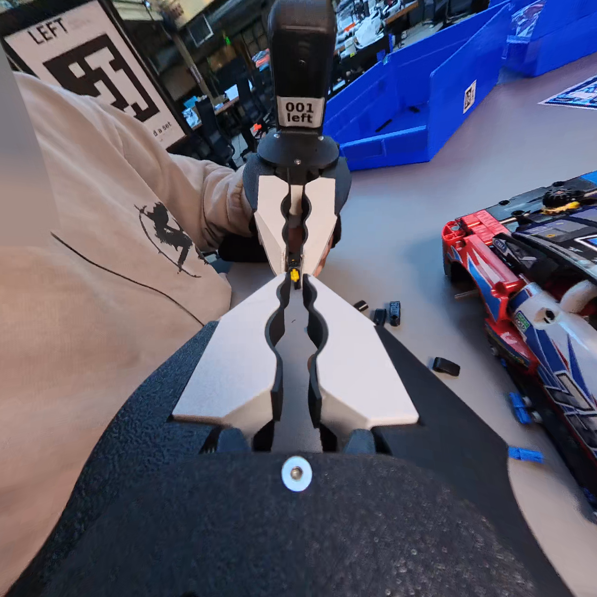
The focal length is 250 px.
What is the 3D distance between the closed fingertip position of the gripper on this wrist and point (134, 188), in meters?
0.280

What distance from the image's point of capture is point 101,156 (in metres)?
0.288

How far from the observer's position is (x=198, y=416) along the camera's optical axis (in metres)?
0.064

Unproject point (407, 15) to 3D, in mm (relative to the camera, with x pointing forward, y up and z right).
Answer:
(2032, 2299, 887)

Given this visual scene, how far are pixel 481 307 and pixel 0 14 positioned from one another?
34.57 inches

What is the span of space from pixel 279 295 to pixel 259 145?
0.176 metres

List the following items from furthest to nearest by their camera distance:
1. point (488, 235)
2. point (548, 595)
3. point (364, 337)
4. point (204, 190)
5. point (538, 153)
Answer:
point (204, 190), point (538, 153), point (488, 235), point (364, 337), point (548, 595)

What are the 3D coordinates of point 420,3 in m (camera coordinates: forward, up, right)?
(3.650, 4.298, 1.774)

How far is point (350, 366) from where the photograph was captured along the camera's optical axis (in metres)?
0.077

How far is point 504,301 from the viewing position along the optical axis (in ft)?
0.463

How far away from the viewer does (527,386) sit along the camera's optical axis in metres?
0.138

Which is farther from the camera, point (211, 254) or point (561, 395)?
point (211, 254)

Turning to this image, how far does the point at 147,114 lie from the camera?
2.044 feet

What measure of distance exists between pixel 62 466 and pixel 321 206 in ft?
0.845

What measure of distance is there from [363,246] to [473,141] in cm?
23.5

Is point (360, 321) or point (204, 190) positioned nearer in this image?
point (360, 321)

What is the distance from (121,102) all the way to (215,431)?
81.5 cm

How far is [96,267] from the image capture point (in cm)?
22.7

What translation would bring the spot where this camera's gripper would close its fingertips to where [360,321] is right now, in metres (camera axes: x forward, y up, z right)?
(-0.056, -0.023, 0.024)

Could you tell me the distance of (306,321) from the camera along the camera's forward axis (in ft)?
0.833

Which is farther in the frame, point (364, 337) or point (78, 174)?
point (78, 174)

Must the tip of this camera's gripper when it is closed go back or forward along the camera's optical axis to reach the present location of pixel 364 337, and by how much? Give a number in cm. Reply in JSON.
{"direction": "back", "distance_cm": 6.4}

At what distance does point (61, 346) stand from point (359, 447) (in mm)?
232

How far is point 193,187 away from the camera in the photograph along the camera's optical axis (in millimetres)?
396

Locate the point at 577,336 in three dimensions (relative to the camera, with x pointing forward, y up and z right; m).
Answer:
(0.111, -0.017, 0.124)

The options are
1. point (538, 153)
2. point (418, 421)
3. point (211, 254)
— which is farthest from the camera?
point (211, 254)

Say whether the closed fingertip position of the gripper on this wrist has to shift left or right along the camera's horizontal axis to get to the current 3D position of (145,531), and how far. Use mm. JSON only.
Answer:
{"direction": "left", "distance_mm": 26}
